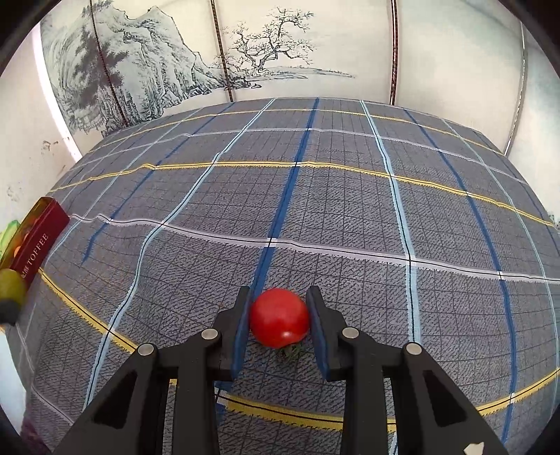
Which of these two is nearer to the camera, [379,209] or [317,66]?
[379,209]

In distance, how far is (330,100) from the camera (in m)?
0.403

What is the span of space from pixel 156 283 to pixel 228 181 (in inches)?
4.98

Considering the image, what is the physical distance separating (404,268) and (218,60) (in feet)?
2.346

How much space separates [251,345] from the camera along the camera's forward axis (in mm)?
111

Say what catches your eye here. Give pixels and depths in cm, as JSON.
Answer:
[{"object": "cloth", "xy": [350, 217], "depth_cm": 16.7}, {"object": "tomato", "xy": [279, 316], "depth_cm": 9.3}]

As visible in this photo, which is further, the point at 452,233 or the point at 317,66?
the point at 317,66

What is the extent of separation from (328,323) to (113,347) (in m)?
0.154

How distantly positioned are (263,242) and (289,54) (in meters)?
0.576

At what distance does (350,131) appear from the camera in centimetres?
28.1

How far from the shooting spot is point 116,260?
163mm

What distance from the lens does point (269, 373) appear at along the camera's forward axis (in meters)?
0.100

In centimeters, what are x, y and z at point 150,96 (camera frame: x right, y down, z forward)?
(-46.9, -51.7, 55.9)

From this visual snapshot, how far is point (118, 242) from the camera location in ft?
0.588

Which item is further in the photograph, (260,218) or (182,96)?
(182,96)

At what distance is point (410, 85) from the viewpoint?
1.298 ft

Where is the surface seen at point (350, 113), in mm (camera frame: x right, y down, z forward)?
(135, -234, 341)

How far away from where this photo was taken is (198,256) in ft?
0.514
